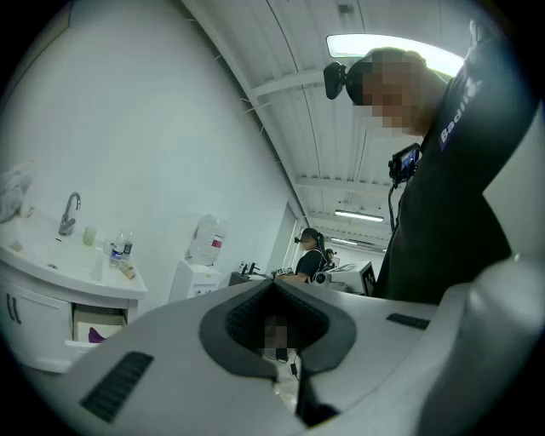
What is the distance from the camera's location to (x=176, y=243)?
3.142 ft

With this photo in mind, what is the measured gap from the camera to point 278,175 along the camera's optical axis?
2418 millimetres

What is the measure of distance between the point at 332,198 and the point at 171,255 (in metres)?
3.320

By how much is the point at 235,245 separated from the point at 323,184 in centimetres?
208.3

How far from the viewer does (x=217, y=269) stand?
55.02 inches

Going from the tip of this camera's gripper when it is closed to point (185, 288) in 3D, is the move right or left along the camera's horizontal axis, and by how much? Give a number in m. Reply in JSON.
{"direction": "left", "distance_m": 0.718}

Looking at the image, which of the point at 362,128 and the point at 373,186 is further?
the point at 373,186

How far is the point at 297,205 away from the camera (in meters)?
3.662

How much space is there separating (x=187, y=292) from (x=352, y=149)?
2.656 metres

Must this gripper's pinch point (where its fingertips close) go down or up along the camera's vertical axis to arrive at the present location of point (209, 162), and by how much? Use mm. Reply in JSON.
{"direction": "up", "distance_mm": 602}

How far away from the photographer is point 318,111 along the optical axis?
1327 millimetres

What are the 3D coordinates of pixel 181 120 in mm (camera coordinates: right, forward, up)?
(-754, 788, 817)

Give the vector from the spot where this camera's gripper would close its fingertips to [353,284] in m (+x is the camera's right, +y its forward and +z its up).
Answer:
(0.111, 0.047, -0.044)

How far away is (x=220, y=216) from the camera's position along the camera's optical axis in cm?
135.9

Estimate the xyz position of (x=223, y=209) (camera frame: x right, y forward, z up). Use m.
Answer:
(-0.542, 1.384, 0.092)

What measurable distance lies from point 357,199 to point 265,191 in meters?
2.222

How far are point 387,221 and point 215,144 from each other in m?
4.365

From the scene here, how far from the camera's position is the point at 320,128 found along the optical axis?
1551 mm

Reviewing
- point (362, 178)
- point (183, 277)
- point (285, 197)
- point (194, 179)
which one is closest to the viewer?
point (183, 277)

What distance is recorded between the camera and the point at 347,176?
88.10 inches

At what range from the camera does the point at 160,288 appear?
820 millimetres

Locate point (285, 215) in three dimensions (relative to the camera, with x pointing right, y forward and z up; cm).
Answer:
(33.6, 317.2, 5.5)

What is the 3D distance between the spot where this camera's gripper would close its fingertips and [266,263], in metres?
2.496

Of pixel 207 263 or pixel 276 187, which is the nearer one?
pixel 207 263

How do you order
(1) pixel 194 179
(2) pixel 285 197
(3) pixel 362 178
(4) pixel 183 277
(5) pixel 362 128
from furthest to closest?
1. (2) pixel 285 197
2. (3) pixel 362 178
3. (5) pixel 362 128
4. (1) pixel 194 179
5. (4) pixel 183 277

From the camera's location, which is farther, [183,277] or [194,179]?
[194,179]

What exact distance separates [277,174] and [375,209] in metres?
2.613
